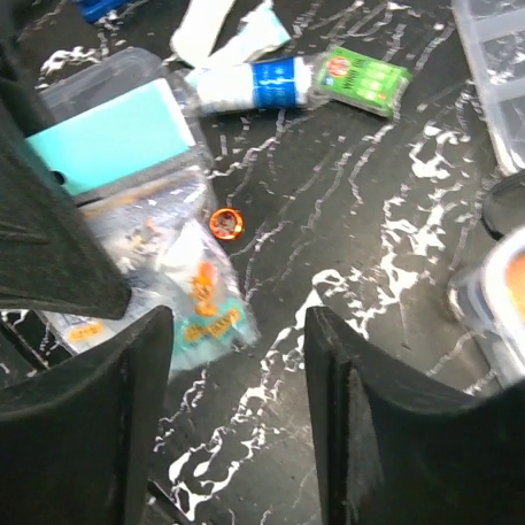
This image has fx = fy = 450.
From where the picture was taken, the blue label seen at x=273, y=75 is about 0.33 m away.
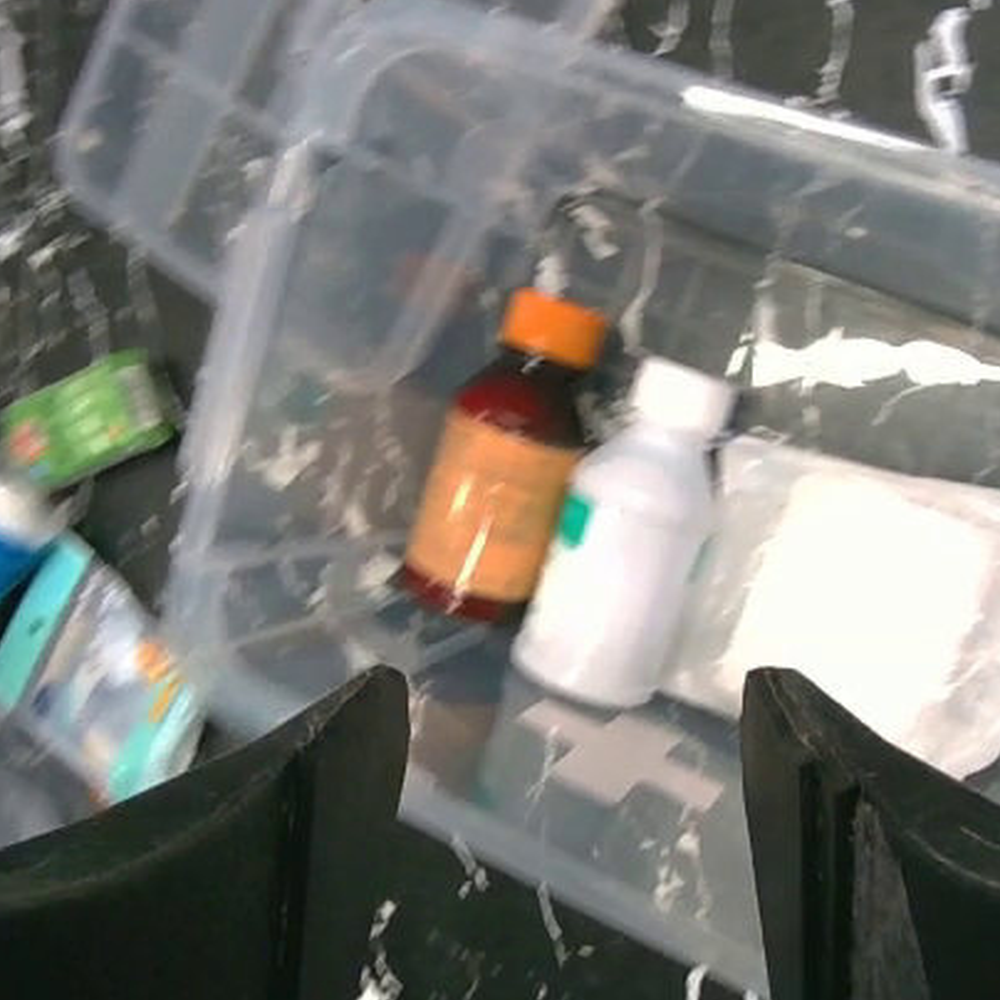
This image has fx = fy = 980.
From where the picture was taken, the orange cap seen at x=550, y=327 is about 0.28 m away.
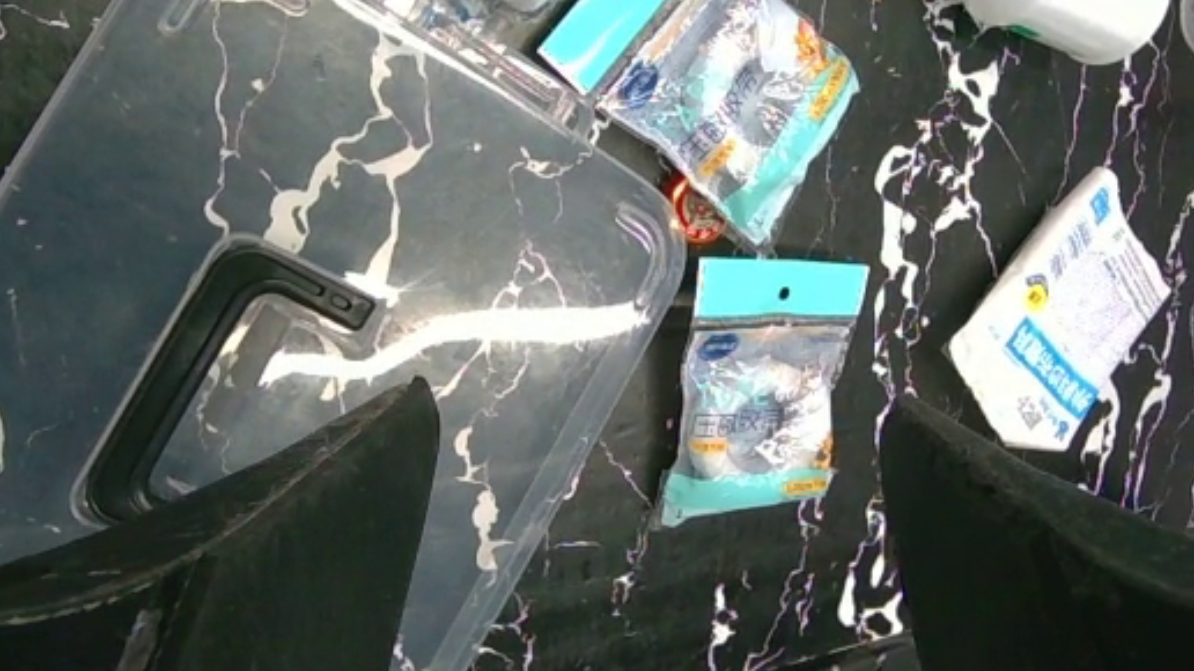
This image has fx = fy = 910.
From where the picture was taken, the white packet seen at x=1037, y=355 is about 0.38 m away.
